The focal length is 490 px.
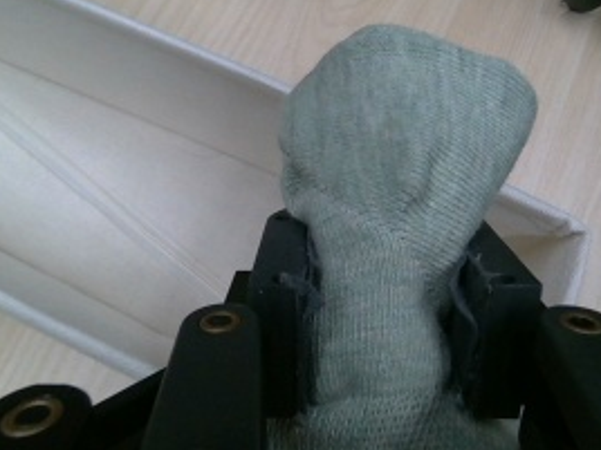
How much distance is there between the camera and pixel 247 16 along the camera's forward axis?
301 millimetres

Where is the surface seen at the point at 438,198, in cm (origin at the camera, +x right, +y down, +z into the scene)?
(2.6, -0.5, 8.9)

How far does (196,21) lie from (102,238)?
145 mm

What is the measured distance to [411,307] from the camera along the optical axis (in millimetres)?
86

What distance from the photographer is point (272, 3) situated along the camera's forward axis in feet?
0.997

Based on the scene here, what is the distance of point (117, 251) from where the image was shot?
0.837 feet

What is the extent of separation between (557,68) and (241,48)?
0.631 ft

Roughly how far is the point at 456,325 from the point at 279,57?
242mm

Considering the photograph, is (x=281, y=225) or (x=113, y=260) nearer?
(x=281, y=225)

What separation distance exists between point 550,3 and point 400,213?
28.7 centimetres

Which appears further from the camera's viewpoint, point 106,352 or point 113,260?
point 113,260

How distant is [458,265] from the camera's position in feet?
0.298

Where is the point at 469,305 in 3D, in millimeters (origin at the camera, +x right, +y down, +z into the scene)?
(30, 14, 85)

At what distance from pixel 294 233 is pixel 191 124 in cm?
17.1

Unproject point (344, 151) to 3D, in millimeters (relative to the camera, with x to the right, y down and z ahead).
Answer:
(9, -14, 94)

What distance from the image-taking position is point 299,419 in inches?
3.31

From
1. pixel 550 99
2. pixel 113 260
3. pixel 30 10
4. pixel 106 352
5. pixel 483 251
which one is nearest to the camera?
pixel 483 251

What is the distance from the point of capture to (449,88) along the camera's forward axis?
9.1 cm

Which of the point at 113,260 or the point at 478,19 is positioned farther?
the point at 478,19

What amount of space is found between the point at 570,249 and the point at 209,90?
5.77 inches

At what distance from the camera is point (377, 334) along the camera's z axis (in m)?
0.083

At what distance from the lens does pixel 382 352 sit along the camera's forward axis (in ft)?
0.270

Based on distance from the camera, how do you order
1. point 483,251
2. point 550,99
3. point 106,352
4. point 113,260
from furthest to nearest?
point 550,99, point 113,260, point 106,352, point 483,251
